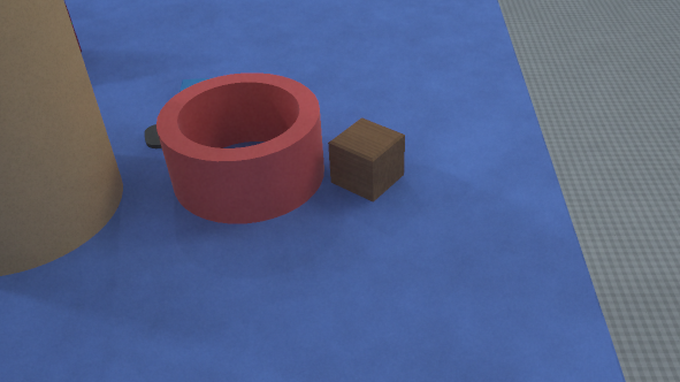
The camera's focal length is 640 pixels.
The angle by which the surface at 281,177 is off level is 90°.
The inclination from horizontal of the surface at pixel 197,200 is 90°.
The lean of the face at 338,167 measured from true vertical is 0°.
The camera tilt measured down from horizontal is 39°.
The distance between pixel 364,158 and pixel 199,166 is 9.7 cm.
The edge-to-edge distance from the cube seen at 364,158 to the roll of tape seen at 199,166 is 0.7 cm.
